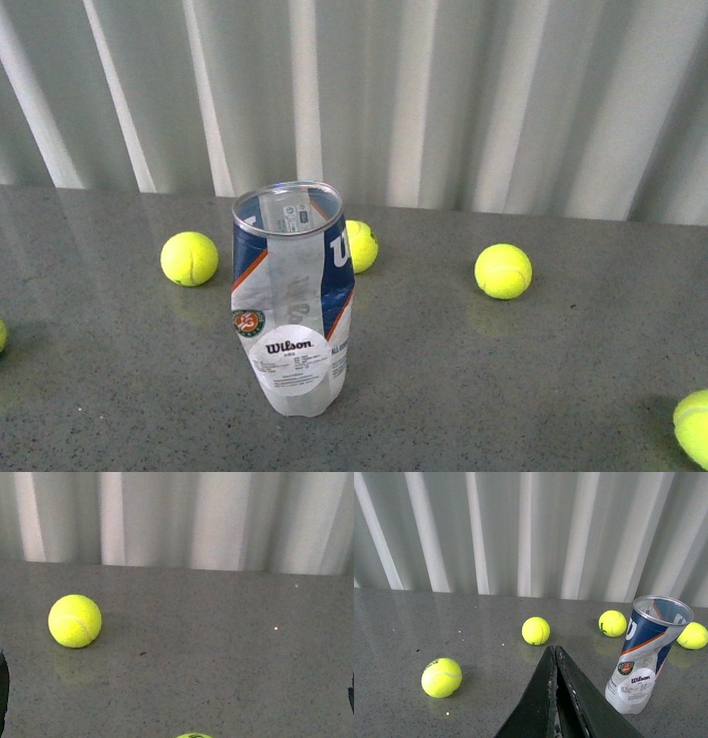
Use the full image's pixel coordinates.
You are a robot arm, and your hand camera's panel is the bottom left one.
Prompt: Find the distance between pixel (278, 676) and the camera.
A) 519 millimetres
B) 242 millimetres
Response: A

Prompt: From where this photo was taken, how far away is pixel (268, 544)?
A) 748 millimetres
B) 339 millimetres
C) 504 millimetres
Response: A

Prompt: Looking at this photo, what's the depth of pixel (93, 639)?
A) 527 millimetres
B) 977 millimetres
Response: A

Prompt: I want the one farther from the camera, pixel (72, 563) or pixel (235, 697).
A) pixel (235, 697)
B) pixel (72, 563)
Response: B

Prompt: How far is pixel (93, 639) away from pixel (278, 676)?
A) 234 millimetres
B) 119 millimetres
Response: A

Prompt: Need to know the nearer one: pixel (98, 672) or pixel (25, 575).
A) pixel (25, 575)
B) pixel (98, 672)
Response: B

Prompt: For the log: distance between pixel (98, 672) and pixel (268, 544)?
A) 406 millimetres
B) 202 millimetres
C) 287 millimetres
Response: A

Prompt: If you measured straight from pixel (72, 563) to pixel (235, 697) with a ruler, what would you get?
A) 385 millimetres
B) 778 millimetres
Response: A

